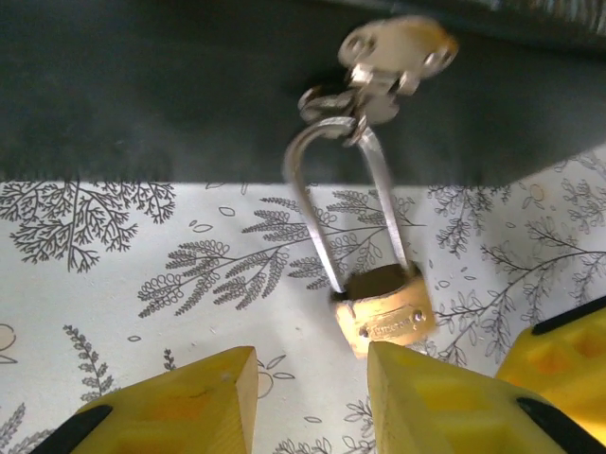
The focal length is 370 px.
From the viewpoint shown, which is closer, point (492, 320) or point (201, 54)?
point (201, 54)

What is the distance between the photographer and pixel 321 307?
0.429ft

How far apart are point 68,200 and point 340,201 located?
3.62 inches

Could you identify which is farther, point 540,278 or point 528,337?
point 540,278

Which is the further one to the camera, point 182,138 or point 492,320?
point 492,320

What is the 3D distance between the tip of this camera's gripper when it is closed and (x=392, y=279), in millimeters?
41

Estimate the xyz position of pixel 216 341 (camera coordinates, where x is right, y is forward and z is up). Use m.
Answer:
(-0.028, 0.116, -0.036)

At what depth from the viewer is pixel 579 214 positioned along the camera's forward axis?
189 mm

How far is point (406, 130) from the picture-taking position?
106 millimetres

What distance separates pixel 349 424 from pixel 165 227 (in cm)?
9.0

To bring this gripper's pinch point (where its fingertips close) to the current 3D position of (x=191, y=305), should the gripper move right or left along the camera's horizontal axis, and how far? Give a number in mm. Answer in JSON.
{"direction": "left", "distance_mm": 38}

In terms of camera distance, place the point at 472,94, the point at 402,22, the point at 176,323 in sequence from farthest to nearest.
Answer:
the point at 176,323 → the point at 472,94 → the point at 402,22

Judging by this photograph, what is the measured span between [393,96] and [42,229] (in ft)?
0.347

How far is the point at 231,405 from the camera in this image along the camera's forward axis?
6.6cm

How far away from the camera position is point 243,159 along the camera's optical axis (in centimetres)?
11.5

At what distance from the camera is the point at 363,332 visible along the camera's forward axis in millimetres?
120

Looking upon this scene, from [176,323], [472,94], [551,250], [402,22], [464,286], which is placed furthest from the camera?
[551,250]

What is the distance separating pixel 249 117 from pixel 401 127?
0.042m

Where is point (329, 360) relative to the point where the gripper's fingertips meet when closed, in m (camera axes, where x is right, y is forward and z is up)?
(0.006, 0.033, -0.012)

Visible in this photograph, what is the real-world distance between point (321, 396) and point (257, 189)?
0.075 metres

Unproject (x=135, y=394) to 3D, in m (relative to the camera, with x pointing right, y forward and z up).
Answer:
(-0.031, 0.067, -0.031)

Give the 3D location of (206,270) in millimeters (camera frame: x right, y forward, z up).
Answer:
(-33, 121, -14)

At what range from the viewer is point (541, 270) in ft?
0.559

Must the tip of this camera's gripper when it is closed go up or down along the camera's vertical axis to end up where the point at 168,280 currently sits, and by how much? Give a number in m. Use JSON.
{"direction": "up", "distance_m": 0.018}

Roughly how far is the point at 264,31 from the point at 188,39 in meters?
0.014

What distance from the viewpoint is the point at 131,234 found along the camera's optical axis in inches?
4.57

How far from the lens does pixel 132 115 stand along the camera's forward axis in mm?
87
